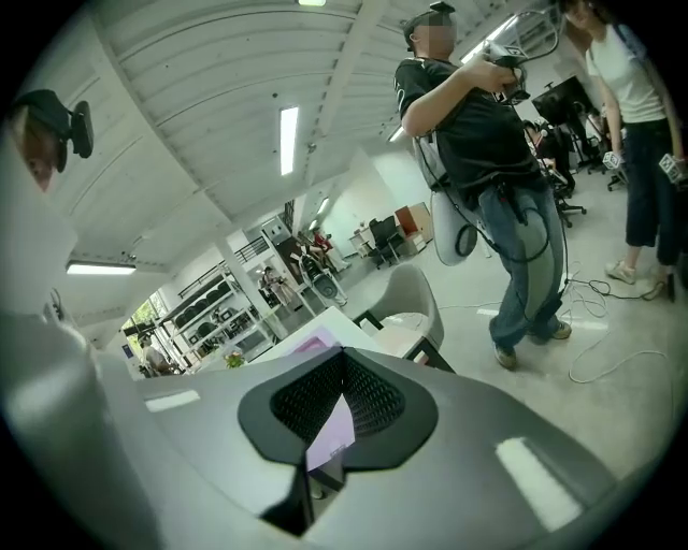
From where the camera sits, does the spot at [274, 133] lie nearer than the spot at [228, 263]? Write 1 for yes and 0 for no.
1
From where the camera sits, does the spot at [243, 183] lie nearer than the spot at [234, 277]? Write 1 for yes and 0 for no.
1
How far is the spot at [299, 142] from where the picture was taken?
It's roughly 7.5 ft from the lens.
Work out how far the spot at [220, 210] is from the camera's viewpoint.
It's roughly 7.8 ft from the lens.
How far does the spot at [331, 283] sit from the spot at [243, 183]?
Roughly 7.7 ft.
